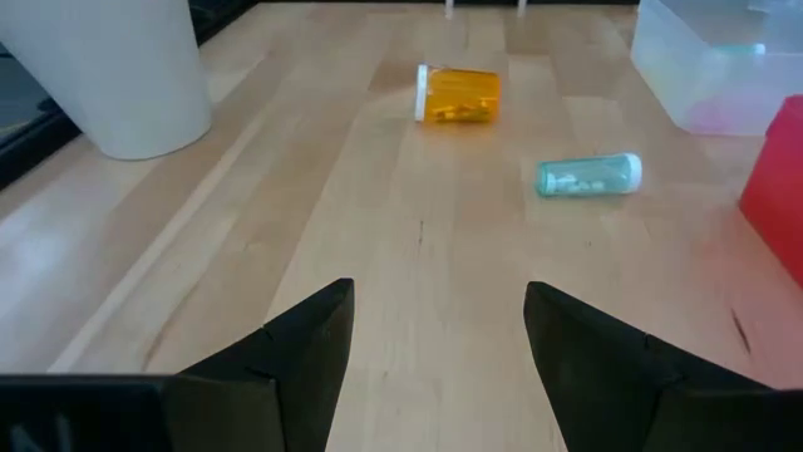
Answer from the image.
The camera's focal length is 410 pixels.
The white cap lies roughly 10.5 inches from the fingertips.
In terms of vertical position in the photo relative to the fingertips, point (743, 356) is further down.
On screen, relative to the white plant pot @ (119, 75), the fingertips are lower.
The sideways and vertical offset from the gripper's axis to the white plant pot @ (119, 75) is 8.2 inches left and 2.4 inches up.
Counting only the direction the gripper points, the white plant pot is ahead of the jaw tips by 7.9 inches.
